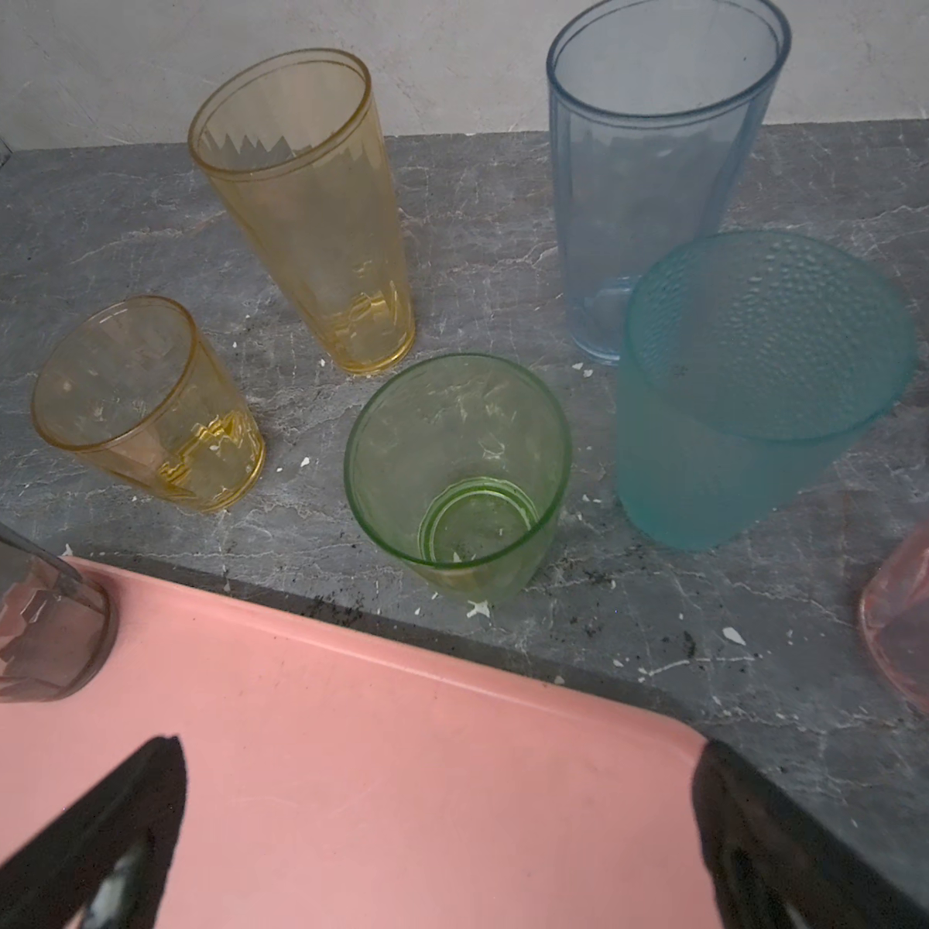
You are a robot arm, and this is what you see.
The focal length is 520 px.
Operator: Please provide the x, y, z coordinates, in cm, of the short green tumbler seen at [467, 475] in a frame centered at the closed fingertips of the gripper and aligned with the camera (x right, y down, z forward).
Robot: (1.7, -4.5, 18.0)
